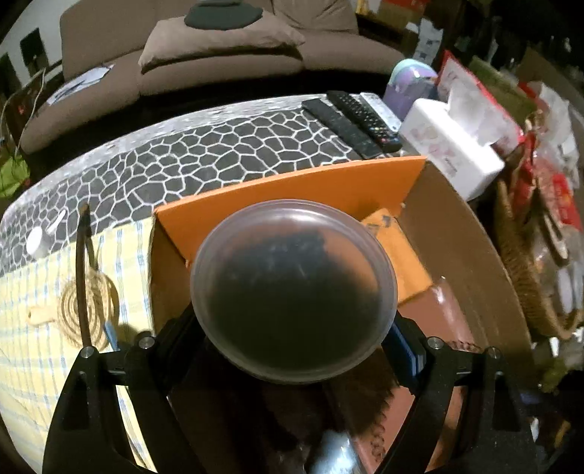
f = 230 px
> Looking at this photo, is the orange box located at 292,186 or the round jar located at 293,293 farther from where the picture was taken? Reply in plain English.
From the camera's viewpoint, the farther of the orange box located at 292,186 and the round jar located at 293,293 is the orange box.
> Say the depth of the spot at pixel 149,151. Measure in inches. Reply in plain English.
The distance from the camera to the spot at pixel 149,151 is 11.1 in.
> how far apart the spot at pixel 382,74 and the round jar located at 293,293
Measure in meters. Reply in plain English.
The straight-line distance between the spot at pixel 382,74 and the round jar located at 293,293 is 1.204 m.
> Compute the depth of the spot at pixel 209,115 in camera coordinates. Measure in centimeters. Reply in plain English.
Along the camera's viewing axis, the spot at pixel 209,115 is 33.5 cm out.
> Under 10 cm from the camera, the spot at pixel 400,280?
no
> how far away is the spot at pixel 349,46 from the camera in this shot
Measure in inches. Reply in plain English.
The spot at pixel 349,46 lies at roughly 29.3 in from the camera.
